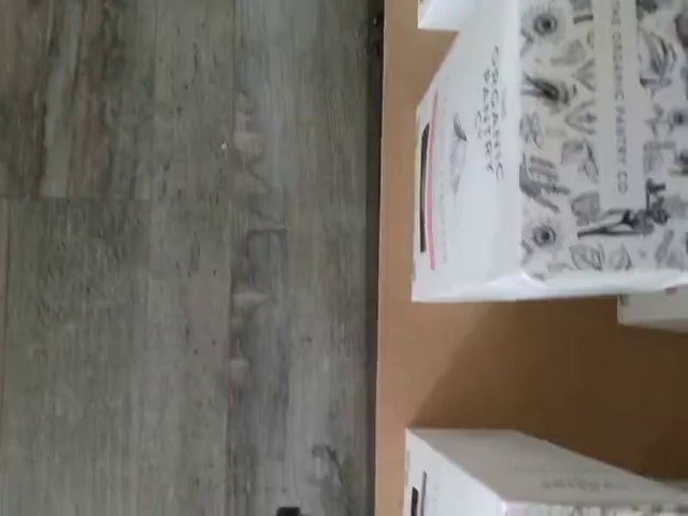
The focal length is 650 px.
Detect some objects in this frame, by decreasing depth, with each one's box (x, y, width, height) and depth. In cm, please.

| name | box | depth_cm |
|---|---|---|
| white printed box | [618, 288, 70, 44] | 33.8 |
| white printed box | [403, 430, 285, 86] | 26.5 |
| white printed box | [413, 0, 275, 301] | 20.9 |

